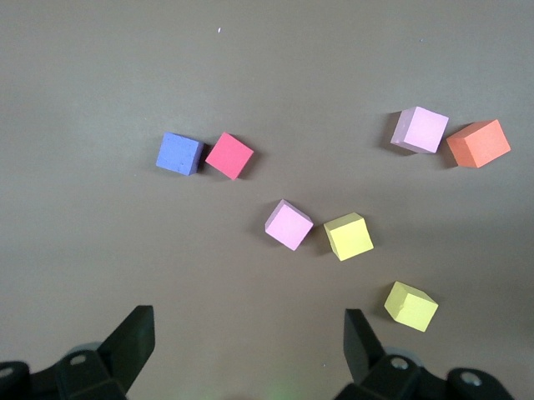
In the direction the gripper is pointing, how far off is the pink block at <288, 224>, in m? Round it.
0.40 metres

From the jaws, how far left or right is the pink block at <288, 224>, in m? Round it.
Right by 0.04 metres

